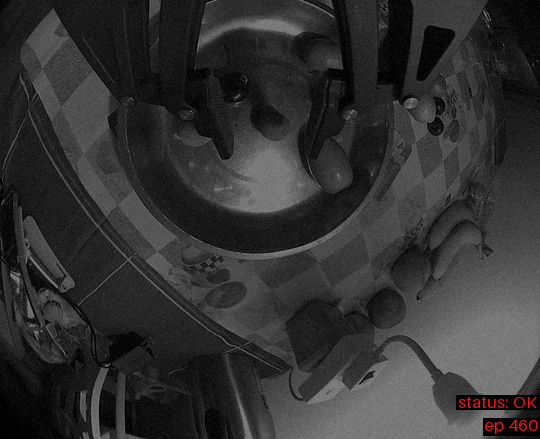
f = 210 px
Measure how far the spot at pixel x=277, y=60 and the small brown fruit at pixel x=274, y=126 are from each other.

6.8 centimetres

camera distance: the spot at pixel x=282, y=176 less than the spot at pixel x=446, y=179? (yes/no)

yes

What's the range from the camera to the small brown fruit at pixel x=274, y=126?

14.5 centimetres

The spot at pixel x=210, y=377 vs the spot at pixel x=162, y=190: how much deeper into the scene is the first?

9.2 centimetres

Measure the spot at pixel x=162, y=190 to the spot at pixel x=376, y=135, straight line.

19.6 centimetres

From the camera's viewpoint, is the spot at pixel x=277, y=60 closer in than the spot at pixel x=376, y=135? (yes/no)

yes

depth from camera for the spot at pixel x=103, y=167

13.8 centimetres

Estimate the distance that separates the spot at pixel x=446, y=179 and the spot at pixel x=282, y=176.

30.5 centimetres

